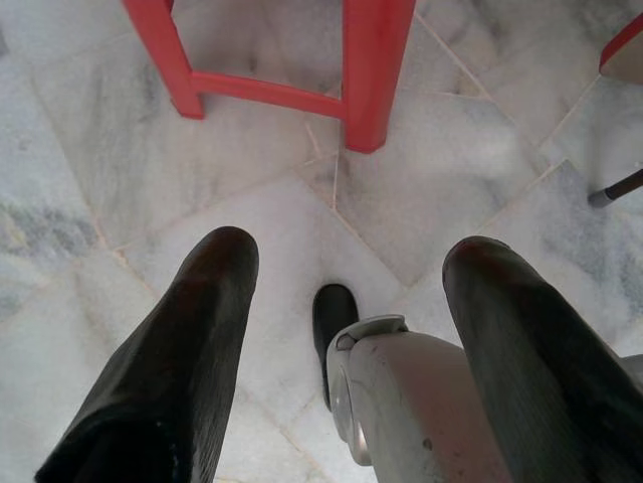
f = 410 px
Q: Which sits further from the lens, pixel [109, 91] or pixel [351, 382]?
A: pixel [109, 91]
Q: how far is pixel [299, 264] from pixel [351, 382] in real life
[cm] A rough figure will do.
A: 40
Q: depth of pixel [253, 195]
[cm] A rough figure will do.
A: 65
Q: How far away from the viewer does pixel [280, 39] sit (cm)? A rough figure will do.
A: 67
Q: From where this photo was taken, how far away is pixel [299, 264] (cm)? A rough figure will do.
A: 65
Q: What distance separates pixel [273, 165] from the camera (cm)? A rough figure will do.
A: 66
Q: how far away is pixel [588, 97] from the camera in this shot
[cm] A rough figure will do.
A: 68
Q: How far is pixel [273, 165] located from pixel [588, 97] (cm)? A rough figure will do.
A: 54
